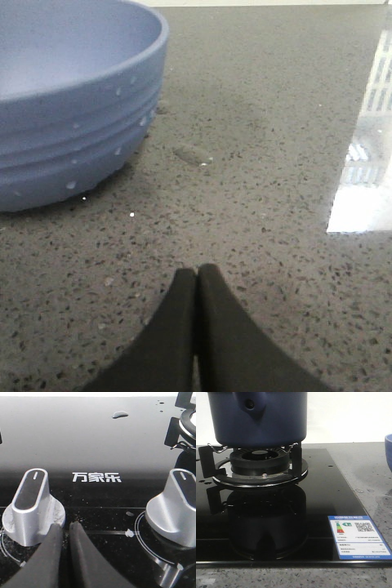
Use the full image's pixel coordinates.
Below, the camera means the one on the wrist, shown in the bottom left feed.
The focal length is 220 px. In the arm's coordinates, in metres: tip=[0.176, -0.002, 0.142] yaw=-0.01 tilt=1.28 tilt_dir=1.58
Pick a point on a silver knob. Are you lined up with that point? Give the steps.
Silver knob: at (32, 508)
Going straight down, the gripper lands at: (66, 574)
Offset right in the image: about -0.018 m
Offset up in the image: about 0.016 m
Image right, in the arm's axes = (cos(yaw), sin(yaw)) = (cos(-0.01), sin(-0.01)) = (1.000, -0.010)
Image up, in the arm's axes = (-sin(yaw), cos(yaw)) = (0.010, 1.000)
Move = offset right * image right + offset up * image up = -0.018 * (1.000, -0.010) + 0.016 * (0.010, 1.000) = (-0.018, 0.016) m
New position = tip + move = (0.176, -0.002) + (-0.018, 0.016) = (0.158, 0.014) m
Length of the move = sqrt((-0.018)^2 + 0.016^2) = 0.024 m
Lined up (within 0.02 m)? 0.024 >= 0.02, so no
